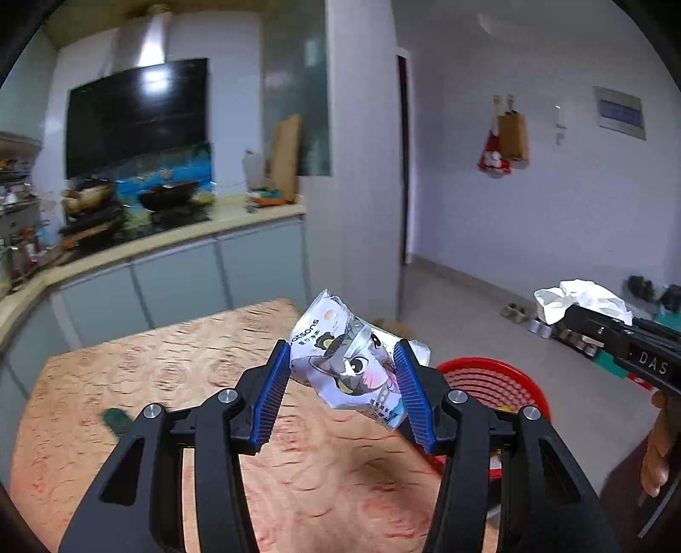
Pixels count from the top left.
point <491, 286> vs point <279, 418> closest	point <279, 418>
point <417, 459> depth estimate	22.2cm
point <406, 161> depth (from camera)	208.5cm
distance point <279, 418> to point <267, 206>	96.6cm
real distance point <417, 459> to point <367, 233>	85.0cm
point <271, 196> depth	113.1cm
